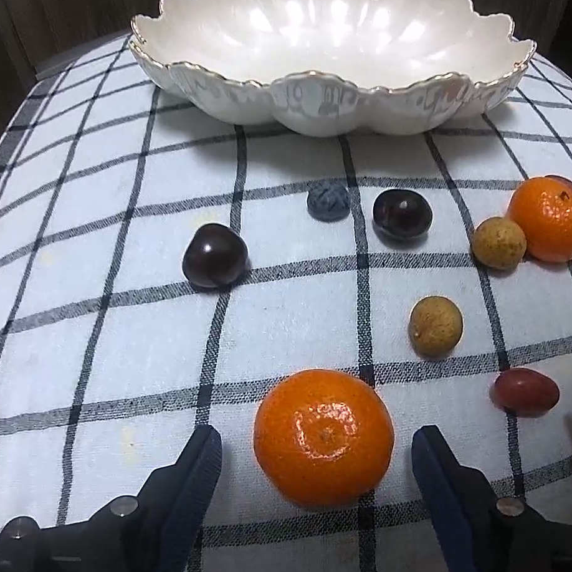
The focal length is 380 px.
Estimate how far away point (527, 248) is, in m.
0.171
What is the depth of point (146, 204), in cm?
18.7
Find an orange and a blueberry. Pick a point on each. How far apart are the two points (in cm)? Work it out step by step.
Orange: at (322, 440), depth ≈ 10.7 cm
Blueberry: at (329, 196), depth ≈ 17.6 cm
Offset in the image plane ≈ 9.7 cm
Depth offset = 17.6 − 10.7 = 6.9 cm
Total distance = √(offset in the image plane² + depth offset²) = √(9.7² + 6.9²) = 11.9 cm
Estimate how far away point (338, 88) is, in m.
0.138
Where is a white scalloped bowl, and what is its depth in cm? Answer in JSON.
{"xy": [329, 52], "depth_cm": 25.7}
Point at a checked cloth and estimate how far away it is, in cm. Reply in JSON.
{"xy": [73, 364], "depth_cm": 14.7}
